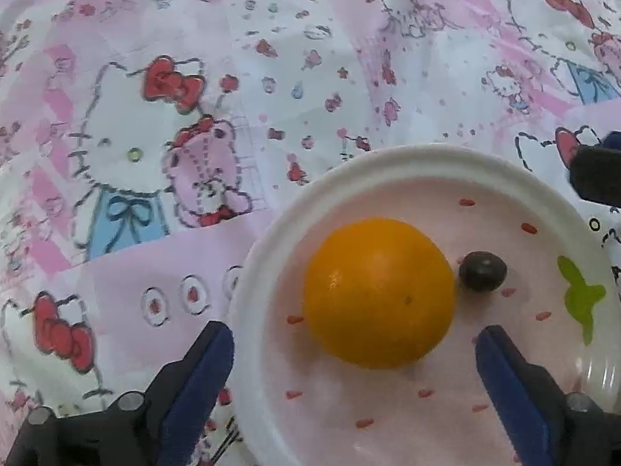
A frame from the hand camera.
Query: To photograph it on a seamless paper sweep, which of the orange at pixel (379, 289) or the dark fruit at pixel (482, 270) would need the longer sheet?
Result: the orange
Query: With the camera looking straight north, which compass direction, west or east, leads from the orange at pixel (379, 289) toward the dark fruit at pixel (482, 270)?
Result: east
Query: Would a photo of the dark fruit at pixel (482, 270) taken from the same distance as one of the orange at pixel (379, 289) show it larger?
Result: no
